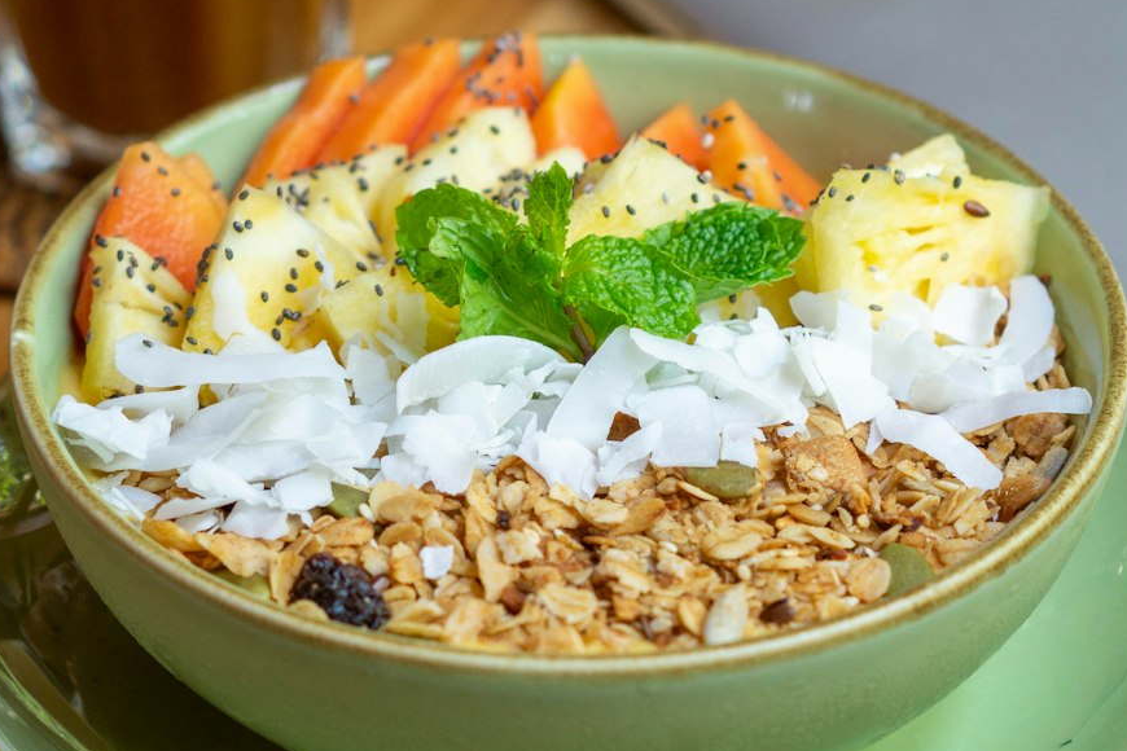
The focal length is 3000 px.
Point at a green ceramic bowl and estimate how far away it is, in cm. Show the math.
Location: (587, 698)
Endpoints: (119, 620), (1123, 418)
Span in the image = √((1123 − 119)² + (620 − 418)²) = 1024 px
Physical span ≈ 13.7 cm
Distance = focal length × physical span ÷ span in the image = 3000 × 13.7 ÷ 1024 = 40.1 cm
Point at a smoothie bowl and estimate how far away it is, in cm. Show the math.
Location: (573, 411)
Endpoints: (21, 411), (1126, 411)
Span in the image = 1126 − 21 = 1105 px
Physical span ≈ 16.1 cm
Distance = focal length × physical span ÷ span in the image = 3000 × 16.1 ÷ 1105 = 43.7 cm
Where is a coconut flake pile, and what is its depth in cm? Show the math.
Location: (553, 402)
Endpoints: (71, 440), (1052, 363)
Span in the image = √((1052 − 71)² + (440 − 363)²) = 984 px
Physical span ≈ 14.4 cm
Distance = focal length × physical span ÷ span in the image = 3000 × 14.4 ÷ 984 = 43.9 cm
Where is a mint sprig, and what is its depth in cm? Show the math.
Location: (584, 269)
Endpoints: (402, 262), (790, 266)
Span in the image = √((790 − 402)² + (266 − 262)²) = 388 px
Physical span ≈ 5.8 cm
Distance = focal length × physical span ÷ span in the image = 3000 × 5.8 ÷ 388 = 44.8 cm
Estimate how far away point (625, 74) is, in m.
0.507
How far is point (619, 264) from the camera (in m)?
0.442
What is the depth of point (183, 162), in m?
0.483
